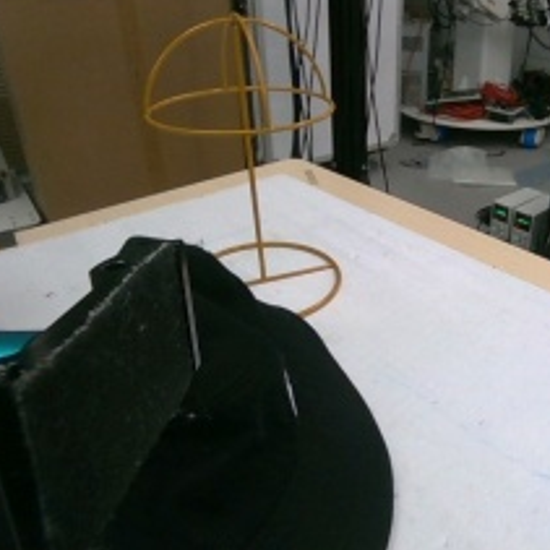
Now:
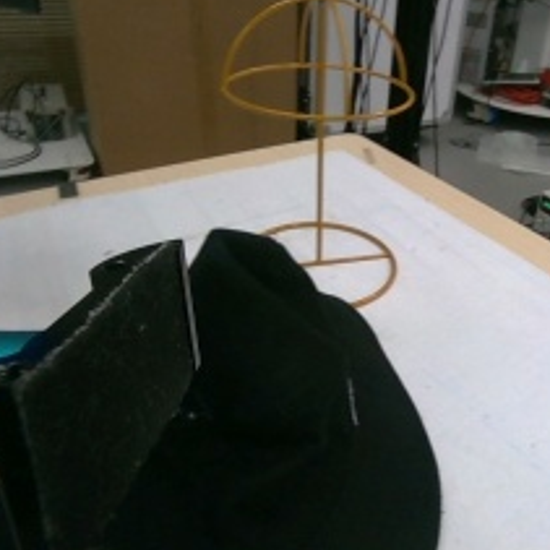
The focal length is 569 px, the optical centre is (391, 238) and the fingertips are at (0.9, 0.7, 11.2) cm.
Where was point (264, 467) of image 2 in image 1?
[203, 461]
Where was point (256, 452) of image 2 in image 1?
[194, 447]
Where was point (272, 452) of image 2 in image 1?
[209, 445]
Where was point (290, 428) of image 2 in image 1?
[224, 419]
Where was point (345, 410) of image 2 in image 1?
[283, 402]
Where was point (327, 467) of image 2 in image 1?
[268, 457]
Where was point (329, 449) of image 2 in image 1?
[269, 441]
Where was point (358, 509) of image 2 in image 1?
[311, 502]
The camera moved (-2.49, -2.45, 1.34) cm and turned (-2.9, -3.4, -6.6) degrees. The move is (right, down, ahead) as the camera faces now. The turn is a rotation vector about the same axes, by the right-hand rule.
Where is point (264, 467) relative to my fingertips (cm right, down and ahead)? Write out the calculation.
In image 1: (203, 461)
Lens distortion: small
Corrected for the turn = (203, 461) rotated by (2.9, 3.4, 6.6) degrees = (221, 405)
Disparity in y = 405 - 467 = -62 px
Pixels from centre = 405 - 238 = 167 px
Depth = (focal length * move down - pixels from centre * move ahead) / disparity = (569 * (-2.45) - 167 * 1.34) / (-62) = (-1394.05 - 223.78) / (-62) = -1617.83 / (-62) = 26.1 cm
Right of the camera = (x - centre x) * depth / focal length = (264 - 391) * 26.1 / 569 = -5.8 cm
Down from the camera = (y - centre y) * depth / focal length = (467 - 238) * 26.1 / 569 = 10.5 cm
From the fingertips = (right, down, depth) - fingertips = (-5.8, 10.5, 26.1) - (0.9, 0.7, 11.2) = (-6.7, 9.8, 14.9) cm
If I closed now, would that point be between the fingertips? no
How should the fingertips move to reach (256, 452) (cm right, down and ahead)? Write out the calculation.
In image 1: (194, 447)
Lens distortion: small
Corrected for the turn = (194, 447) rotated by (2.9, 3.4, 6.6) degrees = (214, 390)
Disparity in y = 390 - 452 = -62 px
Pixels from centre = 390 - 238 = 152 px
Depth = (focal length * move down - pixels from centre * move ahead) / disparity = (569 * (-2.45) - 152 * 1.34) / (-62) = (-1394.05 - 203.68) / (-62) = -1597.73 / (-62) = 25.8 cm
Right of the camera = (x - centre x) * depth / focal length = (256 - 391) * 25.8 / 569 = -6.1 cm
Down from the camera = (y - centre y) * depth / focal length = (452 - 238) * 25.8 / 569 = 9.7 cm
From the fingertips = (right, down, depth) - fingertips = (-6.1, 9.7, 25.8) - (0.9, 0.7, 11.2) = (-7.0, 9.0, 14.6) cm
If I closed now, would that point be between the fingertips? no
